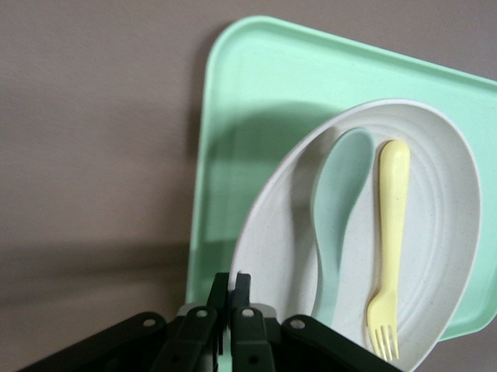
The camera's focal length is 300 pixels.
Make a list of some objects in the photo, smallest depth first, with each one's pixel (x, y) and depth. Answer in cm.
- teal plastic spoon: [342, 176]; 15.4 cm
- yellow plastic fork: [394, 157]; 17.7 cm
- mint green tray: [269, 82]; 18.3 cm

